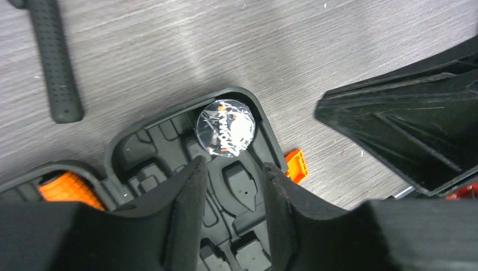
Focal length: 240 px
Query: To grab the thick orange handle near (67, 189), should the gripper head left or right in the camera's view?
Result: left
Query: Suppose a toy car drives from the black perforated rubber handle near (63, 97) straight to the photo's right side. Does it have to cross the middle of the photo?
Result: yes
